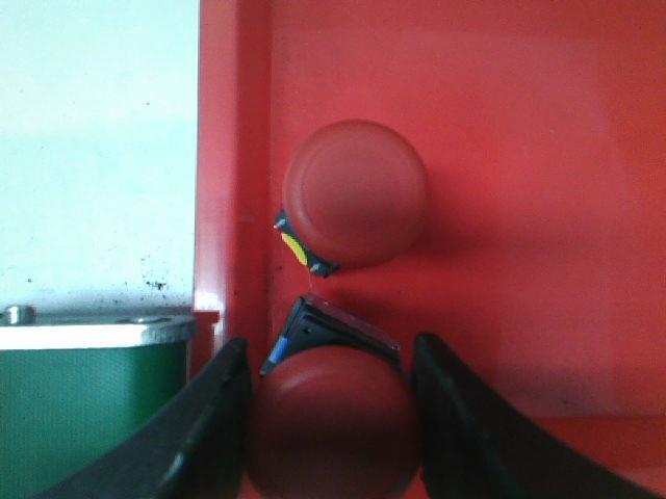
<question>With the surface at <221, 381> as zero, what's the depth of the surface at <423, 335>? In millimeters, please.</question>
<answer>23</answer>
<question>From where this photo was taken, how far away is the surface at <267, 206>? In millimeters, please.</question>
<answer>204</answer>
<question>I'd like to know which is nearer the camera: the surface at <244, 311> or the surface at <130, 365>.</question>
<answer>surface at <130, 365></answer>
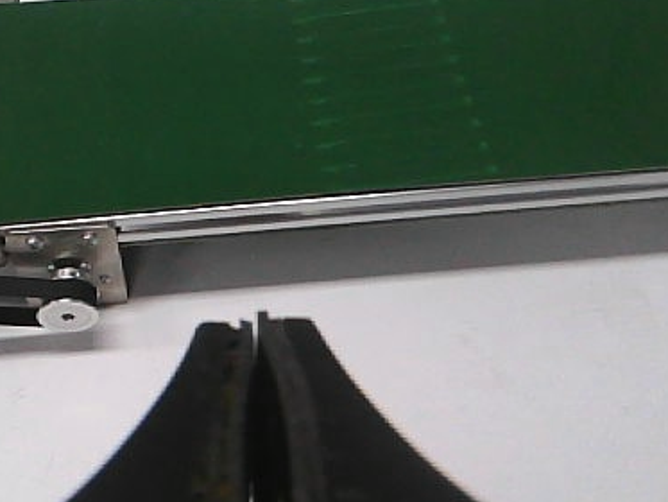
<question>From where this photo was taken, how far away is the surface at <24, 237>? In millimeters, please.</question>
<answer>381</answer>
